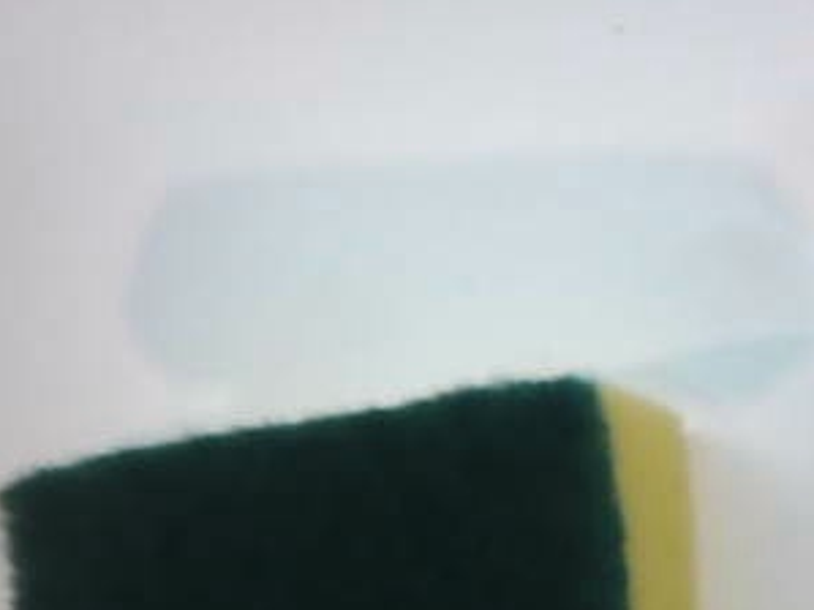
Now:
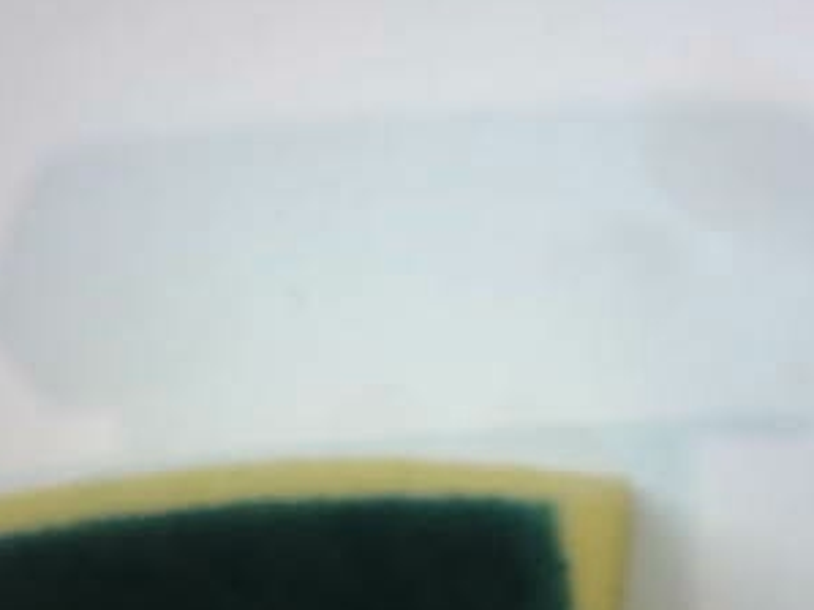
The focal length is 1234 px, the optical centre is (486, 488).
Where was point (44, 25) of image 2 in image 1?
[288, 87]
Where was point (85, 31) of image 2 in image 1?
[322, 92]
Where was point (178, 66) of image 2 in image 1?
[399, 122]
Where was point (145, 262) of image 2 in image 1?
[370, 275]
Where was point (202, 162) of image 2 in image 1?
[418, 197]
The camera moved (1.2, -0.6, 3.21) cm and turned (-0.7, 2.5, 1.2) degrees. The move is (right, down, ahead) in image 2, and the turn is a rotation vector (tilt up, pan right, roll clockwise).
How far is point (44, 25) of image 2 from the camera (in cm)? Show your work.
In image 1: (288, 87)
Lens distortion: small
With the camera's turn undone = (288, 87) rotated by (0.7, -2.5, -1.2) degrees = (223, 72)
Disparity in x = 223 - 44 = 179 px
Pixels from centre = 223 - 486 = -263 px
Depth = (focal length * move right - pixels from centre * move ahead) / disparity = (1234 * 1.2 - (-263) * 3.21) / 179 = (1480.8 - (-844.23)) / 179 = 2325.03 / 179 = 13.0 cm
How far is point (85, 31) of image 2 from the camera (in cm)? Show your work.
In image 1: (322, 92)
Lens distortion: small
With the camera's turn undone = (322, 92) rotated by (0.7, -2.5, -1.2) degrees = (258, 77)
Disparity in x = 258 - 85 = 173 px
Pixels from centre = 258 - 486 = -228 px
Depth = (focal length * move right - pixels from centre * move ahead) / disparity = (1234 * 1.2 - (-228) * 3.21) / 173 = (1480.8 - (-731.88)) / 173 = 2212.68 / 173 = 12.8 cm
